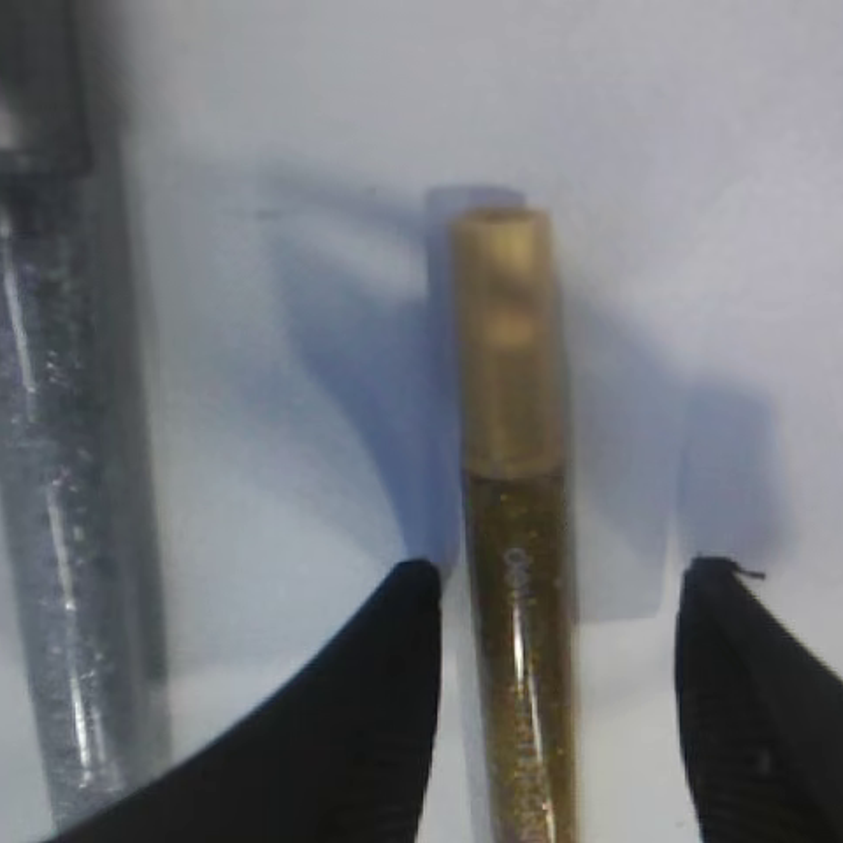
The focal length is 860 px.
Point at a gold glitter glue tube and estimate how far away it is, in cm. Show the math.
Pixel: (511, 527)
Opposite edges: (464, 525), (571, 519)
Size in pixels = sqrt((571 - 464)^2 + (525 - 519)^2) = 107 px
True size: about 1.4 cm
Distance from the camera = focal length * true size / size in pixels = 860 * 1.4 / 107 = 11.3 cm
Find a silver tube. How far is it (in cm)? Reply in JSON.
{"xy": [62, 494], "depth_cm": 10.6}
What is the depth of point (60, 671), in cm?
11.6
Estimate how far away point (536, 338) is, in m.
0.103
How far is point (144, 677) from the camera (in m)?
0.124
